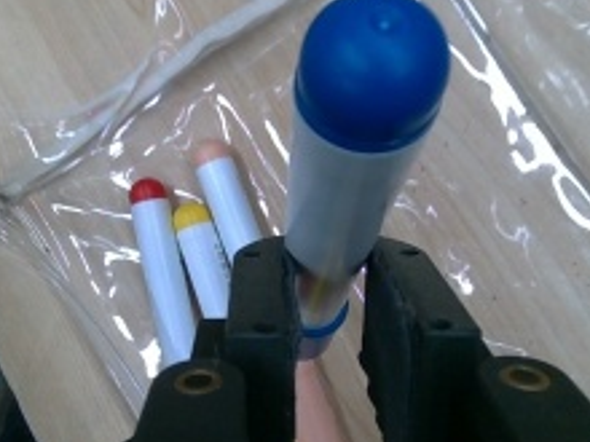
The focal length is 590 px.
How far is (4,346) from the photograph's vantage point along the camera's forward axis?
0.756 feet

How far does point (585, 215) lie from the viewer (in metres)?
0.221

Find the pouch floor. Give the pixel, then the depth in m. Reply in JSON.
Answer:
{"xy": [577, 191], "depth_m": 0.222}

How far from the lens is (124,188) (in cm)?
23.4

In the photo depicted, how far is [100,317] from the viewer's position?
0.752 ft

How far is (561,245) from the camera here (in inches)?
8.67

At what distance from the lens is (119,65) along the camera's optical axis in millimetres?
240

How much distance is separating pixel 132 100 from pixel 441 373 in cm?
19.3

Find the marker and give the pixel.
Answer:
[352, 148]

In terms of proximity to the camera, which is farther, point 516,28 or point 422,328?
point 516,28

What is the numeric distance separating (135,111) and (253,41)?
5.5 centimetres

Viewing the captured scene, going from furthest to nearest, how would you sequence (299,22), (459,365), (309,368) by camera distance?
(299,22) → (309,368) → (459,365)

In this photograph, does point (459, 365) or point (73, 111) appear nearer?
point (459, 365)

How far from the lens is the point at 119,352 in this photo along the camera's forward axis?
22.7 cm

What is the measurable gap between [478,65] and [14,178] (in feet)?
0.628

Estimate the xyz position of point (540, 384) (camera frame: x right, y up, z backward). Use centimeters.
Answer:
(2.9, -2.0, -7.0)

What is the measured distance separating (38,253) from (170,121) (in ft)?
0.249

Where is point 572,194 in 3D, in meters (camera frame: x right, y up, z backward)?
(0.104, 0.010, -0.222)

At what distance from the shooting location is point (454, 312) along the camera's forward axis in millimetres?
81
